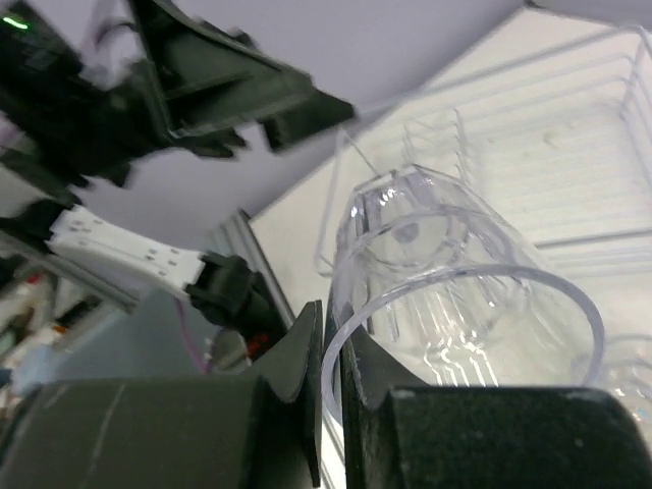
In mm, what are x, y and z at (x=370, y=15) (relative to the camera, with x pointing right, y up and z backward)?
(64, 420, -709)

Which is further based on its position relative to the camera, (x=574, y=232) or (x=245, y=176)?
(x=245, y=176)

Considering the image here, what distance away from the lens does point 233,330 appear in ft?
2.112

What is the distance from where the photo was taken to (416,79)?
825 millimetres

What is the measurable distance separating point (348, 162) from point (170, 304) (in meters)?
0.438

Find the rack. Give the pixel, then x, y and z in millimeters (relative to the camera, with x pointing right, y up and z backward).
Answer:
(569, 152), at (321, 134, -540)

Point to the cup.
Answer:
(458, 295)

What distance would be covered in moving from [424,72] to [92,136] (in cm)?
70.6

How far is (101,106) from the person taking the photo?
27.0 centimetres

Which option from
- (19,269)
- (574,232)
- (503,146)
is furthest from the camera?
(19,269)

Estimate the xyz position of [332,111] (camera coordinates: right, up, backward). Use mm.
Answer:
(-1, 103, -296)

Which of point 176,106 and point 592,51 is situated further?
point 592,51

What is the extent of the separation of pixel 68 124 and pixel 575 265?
0.507m

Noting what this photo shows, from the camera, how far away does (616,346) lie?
0.393 m

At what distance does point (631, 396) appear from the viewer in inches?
14.42

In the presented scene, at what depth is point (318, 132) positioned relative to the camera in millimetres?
306

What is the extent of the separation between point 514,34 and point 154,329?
2.859 ft

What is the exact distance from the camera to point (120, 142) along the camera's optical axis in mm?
286

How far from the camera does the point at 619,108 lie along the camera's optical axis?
540 millimetres
